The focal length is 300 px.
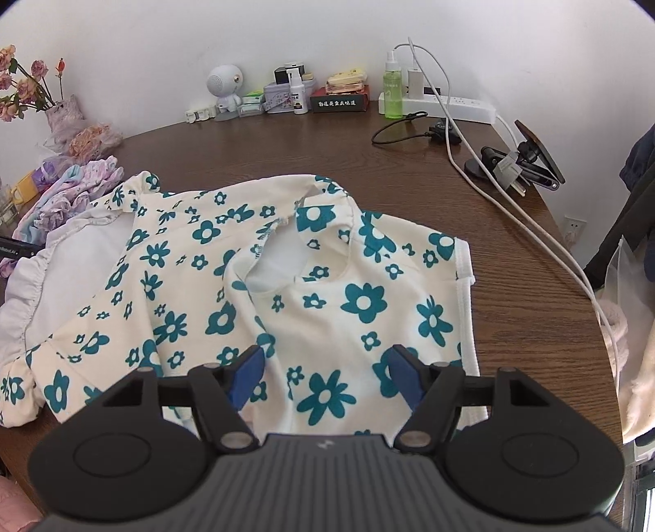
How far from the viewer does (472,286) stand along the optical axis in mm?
205

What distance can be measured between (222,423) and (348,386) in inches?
4.30

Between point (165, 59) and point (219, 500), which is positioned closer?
point (219, 500)

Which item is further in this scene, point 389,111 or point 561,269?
point 389,111

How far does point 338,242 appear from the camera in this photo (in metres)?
0.226

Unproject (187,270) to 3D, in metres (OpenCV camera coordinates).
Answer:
(-0.119, -0.006, 0.241)

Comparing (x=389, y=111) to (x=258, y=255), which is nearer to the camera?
(x=258, y=255)

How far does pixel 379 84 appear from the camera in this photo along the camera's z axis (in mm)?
545

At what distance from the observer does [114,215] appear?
33.0cm

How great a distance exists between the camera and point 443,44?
0.444 metres

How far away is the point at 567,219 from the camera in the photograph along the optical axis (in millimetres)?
620

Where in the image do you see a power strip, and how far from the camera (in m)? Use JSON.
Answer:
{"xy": [455, 104], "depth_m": 0.441}

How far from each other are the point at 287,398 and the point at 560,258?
24.7 centimetres

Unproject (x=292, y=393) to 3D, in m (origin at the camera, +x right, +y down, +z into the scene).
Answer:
(-0.020, 0.066, 0.164)

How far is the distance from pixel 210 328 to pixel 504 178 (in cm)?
30.3

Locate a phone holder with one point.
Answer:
(520, 164)

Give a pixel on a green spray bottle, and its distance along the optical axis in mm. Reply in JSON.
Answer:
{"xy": [392, 94], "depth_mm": 440}

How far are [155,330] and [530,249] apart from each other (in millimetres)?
316

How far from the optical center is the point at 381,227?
0.765 feet

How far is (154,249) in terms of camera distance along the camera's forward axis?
0.263 meters
